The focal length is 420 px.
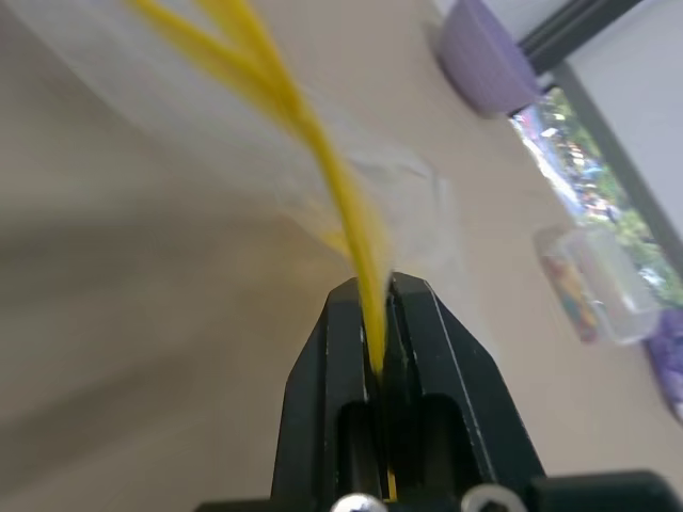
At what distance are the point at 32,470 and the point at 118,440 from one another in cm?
1.6

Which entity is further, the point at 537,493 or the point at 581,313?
the point at 581,313

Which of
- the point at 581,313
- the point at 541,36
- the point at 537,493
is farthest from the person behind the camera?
the point at 541,36

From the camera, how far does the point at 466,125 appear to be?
1.291ft

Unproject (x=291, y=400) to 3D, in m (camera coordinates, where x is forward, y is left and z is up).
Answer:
(0.063, 0.007, -0.022)

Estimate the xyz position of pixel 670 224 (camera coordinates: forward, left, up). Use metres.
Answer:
(0.633, -0.510, 0.046)

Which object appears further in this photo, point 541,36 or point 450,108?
point 541,36

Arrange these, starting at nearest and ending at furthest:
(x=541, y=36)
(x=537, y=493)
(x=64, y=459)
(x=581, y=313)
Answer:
(x=537, y=493) → (x=64, y=459) → (x=581, y=313) → (x=541, y=36)

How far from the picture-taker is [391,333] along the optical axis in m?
0.071

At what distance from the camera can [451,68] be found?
1.296ft

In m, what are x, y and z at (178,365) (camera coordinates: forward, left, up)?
(0.106, 0.040, -0.028)

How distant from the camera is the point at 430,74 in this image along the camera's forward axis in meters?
0.377

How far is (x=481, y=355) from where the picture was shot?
0.216 ft

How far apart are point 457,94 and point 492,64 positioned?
47 mm

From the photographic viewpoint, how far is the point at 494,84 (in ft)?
1.231

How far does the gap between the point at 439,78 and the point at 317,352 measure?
0.382 meters

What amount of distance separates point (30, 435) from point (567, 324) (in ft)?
1.204

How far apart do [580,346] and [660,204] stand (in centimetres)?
43.9

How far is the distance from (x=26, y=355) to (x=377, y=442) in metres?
0.075

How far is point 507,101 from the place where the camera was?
0.384 metres

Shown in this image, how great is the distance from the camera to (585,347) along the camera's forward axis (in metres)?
0.353

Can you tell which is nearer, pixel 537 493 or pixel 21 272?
pixel 537 493

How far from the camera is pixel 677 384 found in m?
0.408
